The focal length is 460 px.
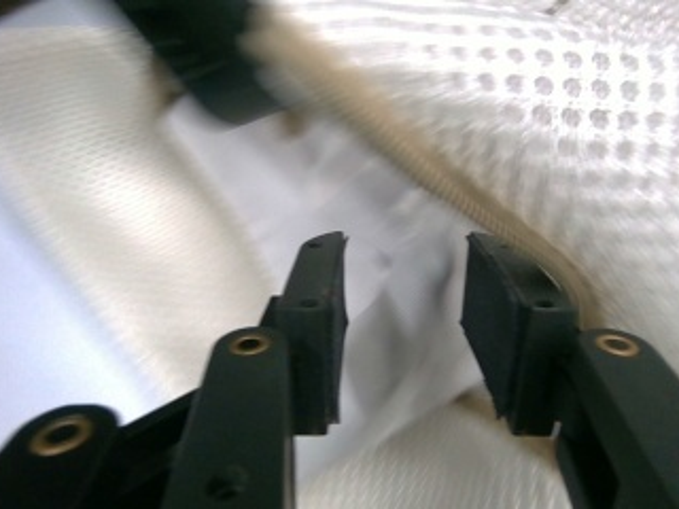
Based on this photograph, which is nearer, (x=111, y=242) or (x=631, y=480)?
(x=631, y=480)

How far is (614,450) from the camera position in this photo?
0.053 meters

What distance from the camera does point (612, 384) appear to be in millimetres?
59

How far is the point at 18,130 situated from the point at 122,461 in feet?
0.651

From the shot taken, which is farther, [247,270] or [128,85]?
[128,85]

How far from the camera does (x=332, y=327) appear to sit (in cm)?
7.7

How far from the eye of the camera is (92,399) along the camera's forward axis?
16.2 cm

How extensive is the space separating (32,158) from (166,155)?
55 mm

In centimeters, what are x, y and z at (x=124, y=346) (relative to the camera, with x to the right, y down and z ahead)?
(-7.5, 3.2, 16.6)

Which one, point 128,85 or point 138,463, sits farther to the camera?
point 128,85

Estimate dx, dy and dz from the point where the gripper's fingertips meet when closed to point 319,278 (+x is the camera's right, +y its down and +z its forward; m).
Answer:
(-0.019, -0.002, -0.025)

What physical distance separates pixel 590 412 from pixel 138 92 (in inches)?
8.57

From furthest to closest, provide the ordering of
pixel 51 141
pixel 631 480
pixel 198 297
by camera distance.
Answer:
pixel 51 141 > pixel 198 297 > pixel 631 480

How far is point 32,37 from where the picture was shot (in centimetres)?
22.7

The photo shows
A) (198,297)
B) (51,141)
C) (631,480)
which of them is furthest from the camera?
(51,141)

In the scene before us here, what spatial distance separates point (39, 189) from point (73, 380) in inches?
3.14

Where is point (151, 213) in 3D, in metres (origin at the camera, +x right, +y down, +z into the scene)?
(-0.074, -0.016, 0.186)

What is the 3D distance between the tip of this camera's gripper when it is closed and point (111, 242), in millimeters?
123

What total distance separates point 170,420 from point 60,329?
0.429 feet

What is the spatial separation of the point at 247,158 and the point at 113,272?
6.6cm

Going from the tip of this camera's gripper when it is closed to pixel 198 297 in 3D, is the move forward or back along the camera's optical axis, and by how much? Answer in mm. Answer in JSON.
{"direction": "forward", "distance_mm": 59}

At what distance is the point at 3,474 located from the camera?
0.054 m

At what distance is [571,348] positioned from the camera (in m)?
0.072

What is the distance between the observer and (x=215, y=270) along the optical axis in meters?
0.177

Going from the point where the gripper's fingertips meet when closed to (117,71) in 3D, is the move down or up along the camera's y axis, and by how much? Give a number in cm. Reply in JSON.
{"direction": "up", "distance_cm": 9.1}

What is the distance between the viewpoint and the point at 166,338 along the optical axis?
16.4 centimetres

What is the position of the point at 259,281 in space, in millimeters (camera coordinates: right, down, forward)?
(-30, 10, 177)
